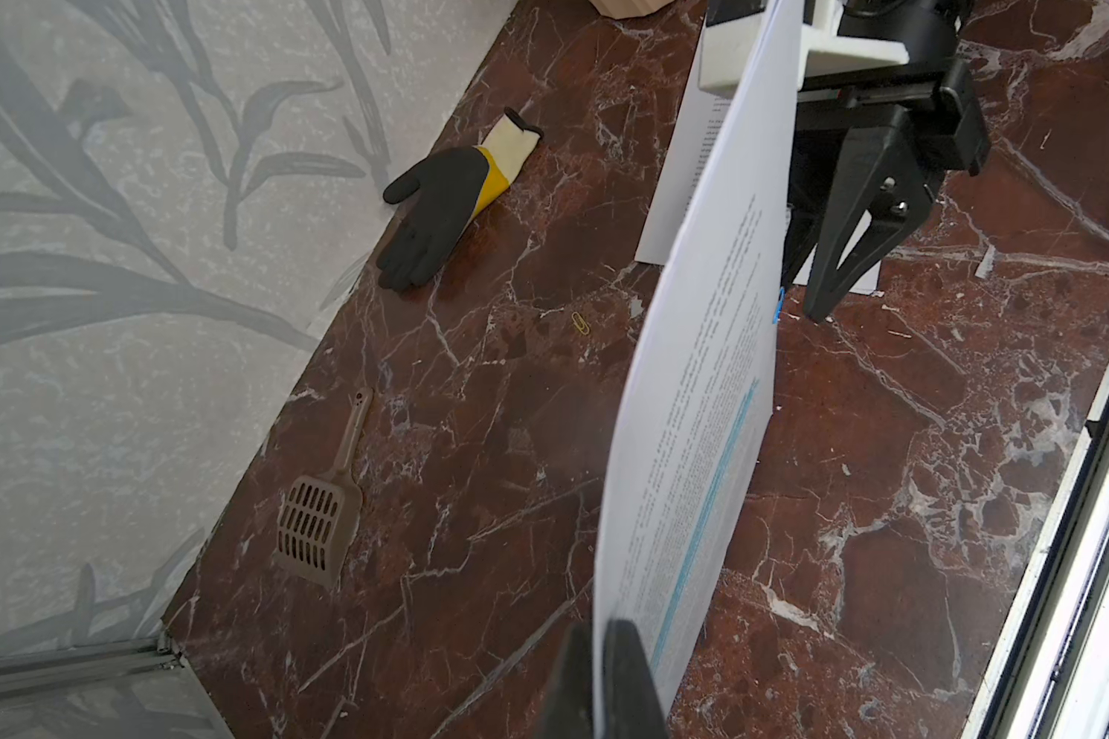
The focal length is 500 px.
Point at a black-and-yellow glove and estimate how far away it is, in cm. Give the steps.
Pixel: (465, 175)
Edge pixels: (379, 268), (511, 110)
Size in the image = √((511 - 379)² + (268 - 110)²) = 206 px
Real size ≈ 23.9 cm
Distance from the camera = focal length × real size / size in the image = 500 × 23.9 / 206 = 58.0 cm
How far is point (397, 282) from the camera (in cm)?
58.0
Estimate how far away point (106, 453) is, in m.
0.510
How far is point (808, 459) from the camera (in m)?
0.389
